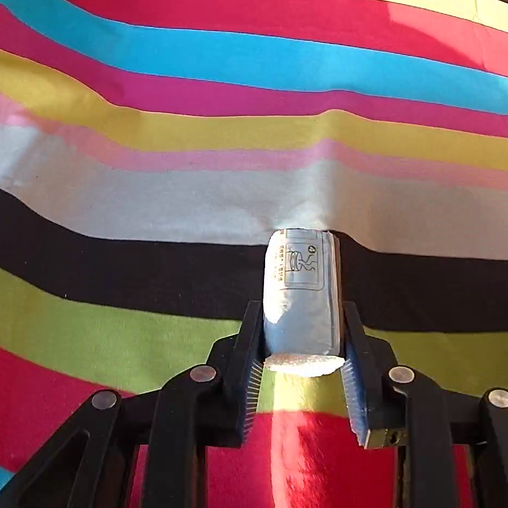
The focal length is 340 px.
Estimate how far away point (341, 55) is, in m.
0.295
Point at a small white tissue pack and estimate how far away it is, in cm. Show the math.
Pixel: (301, 291)
Opposite edges: (263, 304), (341, 301)
Size in pixels = sqrt((341 - 263)**2 + (304 - 301)**2) = 78 px
Real size ~ 2.5 cm
Depth = focal length * real size / size in pixels = 340 * 2.5 / 78 = 10.9 cm
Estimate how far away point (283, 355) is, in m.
0.093
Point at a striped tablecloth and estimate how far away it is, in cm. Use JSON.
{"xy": [250, 64], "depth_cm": 28.5}
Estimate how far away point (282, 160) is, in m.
0.220
